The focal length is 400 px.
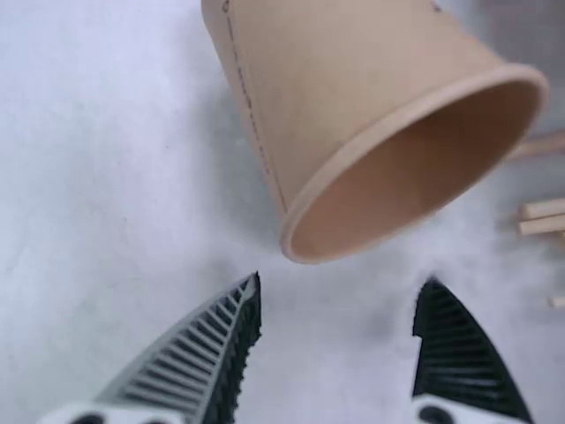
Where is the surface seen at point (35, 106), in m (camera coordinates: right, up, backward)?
(-0.101, 0.043, -0.172)

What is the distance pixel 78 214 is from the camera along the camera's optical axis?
0.548 ft

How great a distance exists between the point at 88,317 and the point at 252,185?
8.6 centimetres

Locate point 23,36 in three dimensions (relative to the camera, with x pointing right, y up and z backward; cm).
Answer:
(-10.9, 7.5, -17.6)

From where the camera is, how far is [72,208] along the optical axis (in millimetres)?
167

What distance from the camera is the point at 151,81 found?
16.6cm

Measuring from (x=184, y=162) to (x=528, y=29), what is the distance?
141 millimetres

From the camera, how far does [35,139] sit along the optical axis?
17.1 centimetres

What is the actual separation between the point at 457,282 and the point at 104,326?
13.9cm

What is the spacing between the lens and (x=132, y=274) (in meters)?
0.163

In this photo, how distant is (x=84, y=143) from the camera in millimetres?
168

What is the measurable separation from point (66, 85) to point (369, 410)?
17.7 cm

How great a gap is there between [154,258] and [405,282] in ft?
0.324

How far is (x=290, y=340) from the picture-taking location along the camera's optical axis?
0.152 meters

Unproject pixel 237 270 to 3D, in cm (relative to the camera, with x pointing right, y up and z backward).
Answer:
(-1.4, -2.5, -15.9)

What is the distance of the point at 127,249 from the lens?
6.45 inches

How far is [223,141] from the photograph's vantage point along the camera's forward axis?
162 millimetres

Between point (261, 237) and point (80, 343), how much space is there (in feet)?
0.281
